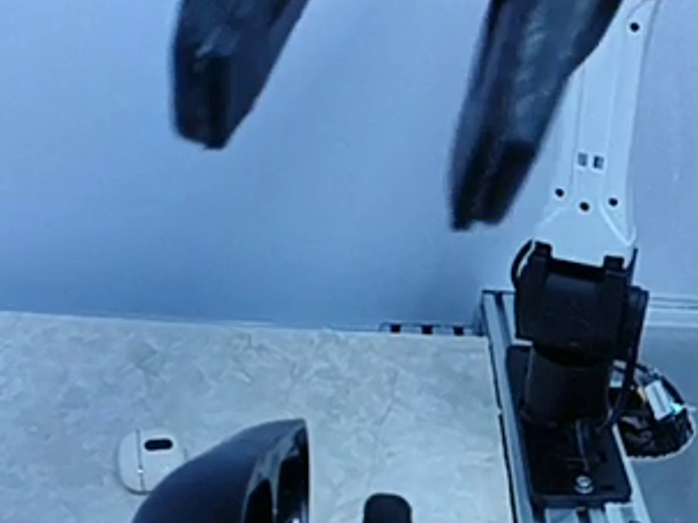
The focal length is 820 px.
Which lies at a shorter distance from the camera: the spot at (130, 312) or the spot at (51, 26)?
=> The spot at (51, 26).
Estimate, in the real 3D scene, the distance from the spot at (130, 312) to the spot at (425, 65).
=> 39.2 cm.
camera to the spot at (300, 362) distance pls
=> 67.3 cm.
